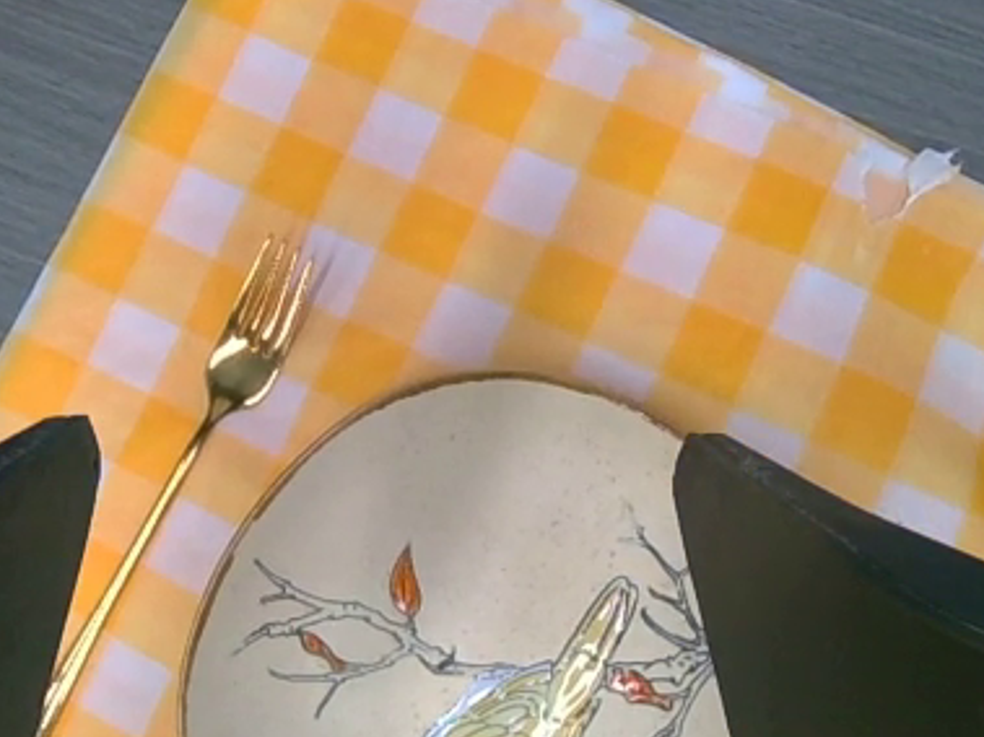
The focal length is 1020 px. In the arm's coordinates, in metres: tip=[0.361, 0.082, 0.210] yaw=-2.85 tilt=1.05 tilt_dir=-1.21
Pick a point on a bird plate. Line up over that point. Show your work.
Bird plate: pixel (473, 564)
Going straight down, the gripper lands at: (453, 483)
Error right in the image: about 0.006 m
Error up in the image: about -0.026 m
Image right, in the arm's axes = (cos(yaw), sin(yaw)) = (cos(-2.85), sin(-2.85)) = (-0.958, -0.287)
Image up, in the arm's axes = (-sin(yaw), cos(yaw)) = (0.287, -0.958)
Move = error right * image right + error up * image up = 0.006 * (-0.958, -0.287) + (-0.026) * (0.287, -0.958) = (-0.013, 0.023) m
New position = tip + move = (0.361, 0.082) + (-0.013, 0.023) = (0.348, 0.105) m
Distance to move = sqrt((-0.013)^2 + 0.023^2) = 0.026 m
Lined up before moving (within 0.02 m)? 0.026 >= 0.02, so no
